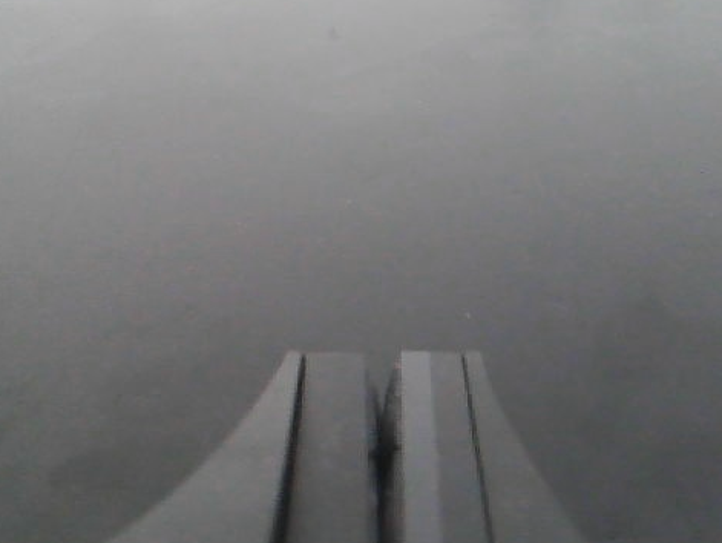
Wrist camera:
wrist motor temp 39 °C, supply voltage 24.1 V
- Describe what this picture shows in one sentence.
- A wrist camera looks past two gripper fingers at the bottom of the frame towards a blurry, empty grey surface.
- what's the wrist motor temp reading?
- 39 °C
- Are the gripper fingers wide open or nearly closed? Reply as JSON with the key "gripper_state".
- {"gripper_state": "nearly closed"}
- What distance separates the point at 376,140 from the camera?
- 44.4 centimetres
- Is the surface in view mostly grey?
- Yes, it's a plain grey surface.
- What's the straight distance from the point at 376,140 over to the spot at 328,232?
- 9.0 centimetres
